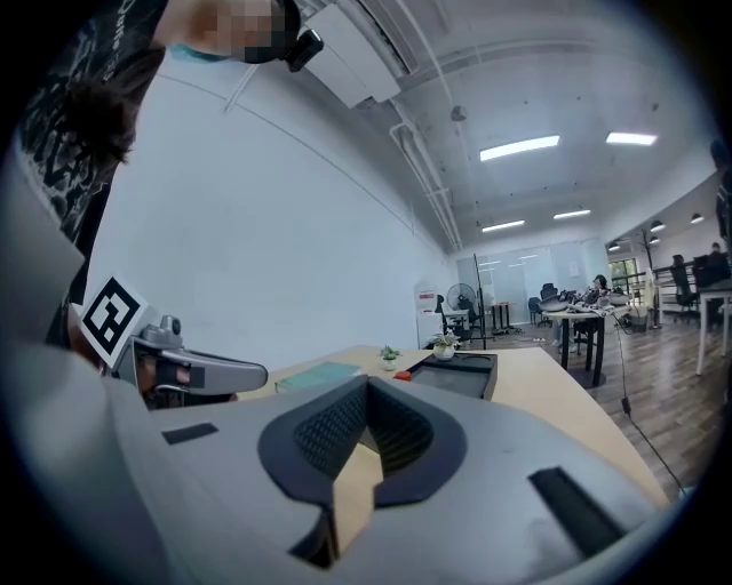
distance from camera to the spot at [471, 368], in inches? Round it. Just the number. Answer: 15
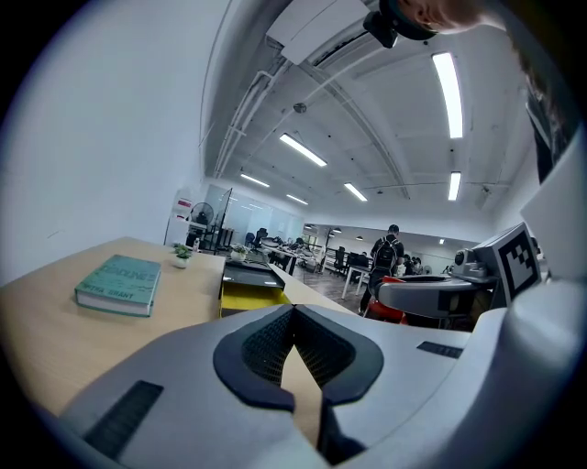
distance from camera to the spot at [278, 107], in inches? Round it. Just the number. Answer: 96
